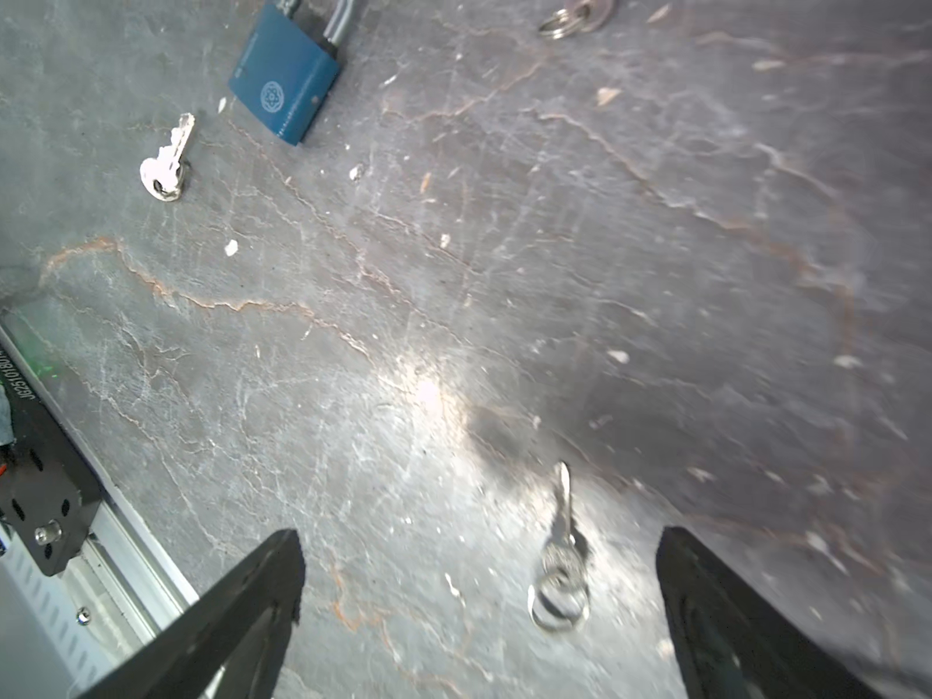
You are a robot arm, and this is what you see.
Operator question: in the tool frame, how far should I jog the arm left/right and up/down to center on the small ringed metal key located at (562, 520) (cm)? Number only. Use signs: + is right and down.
[2.9, 2.6]
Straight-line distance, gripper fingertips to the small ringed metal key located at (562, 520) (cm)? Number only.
5.1
